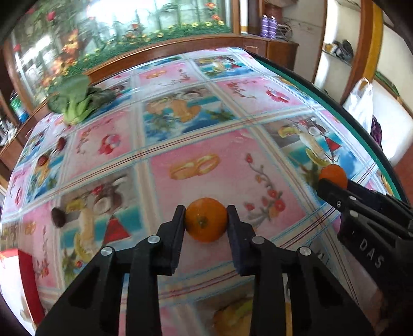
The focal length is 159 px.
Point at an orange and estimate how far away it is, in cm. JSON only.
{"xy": [205, 220], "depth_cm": 9.7}
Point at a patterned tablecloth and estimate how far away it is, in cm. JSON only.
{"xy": [180, 144], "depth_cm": 18.2}
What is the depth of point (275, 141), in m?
0.179
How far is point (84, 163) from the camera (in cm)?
18.0
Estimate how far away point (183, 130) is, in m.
0.197
